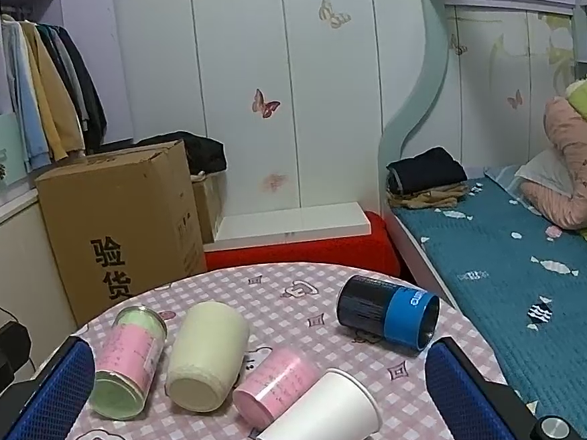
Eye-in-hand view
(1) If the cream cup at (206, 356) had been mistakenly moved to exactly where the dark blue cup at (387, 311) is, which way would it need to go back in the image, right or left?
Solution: left
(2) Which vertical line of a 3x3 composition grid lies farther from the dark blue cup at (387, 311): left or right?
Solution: left
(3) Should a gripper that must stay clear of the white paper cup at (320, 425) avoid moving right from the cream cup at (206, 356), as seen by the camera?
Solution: yes
